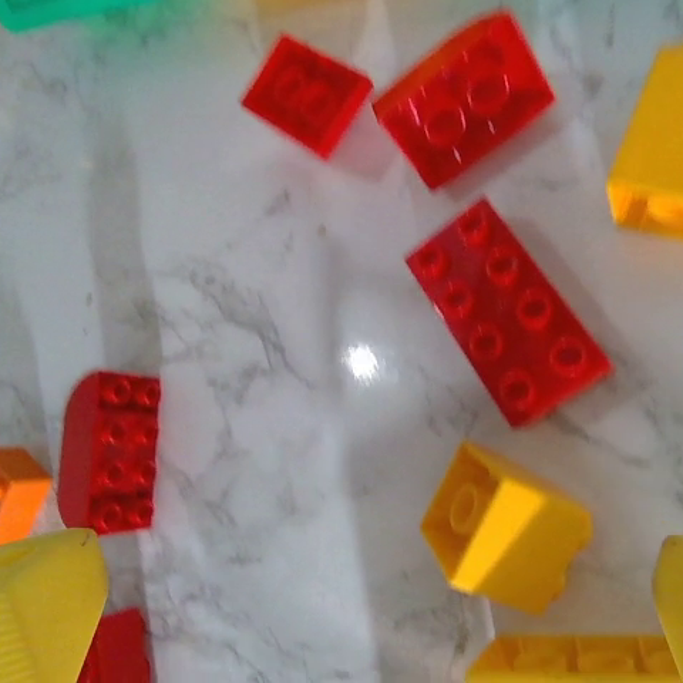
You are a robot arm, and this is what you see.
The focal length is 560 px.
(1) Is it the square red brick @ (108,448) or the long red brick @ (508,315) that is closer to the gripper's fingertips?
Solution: The long red brick
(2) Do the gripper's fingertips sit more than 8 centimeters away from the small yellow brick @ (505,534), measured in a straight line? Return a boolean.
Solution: False
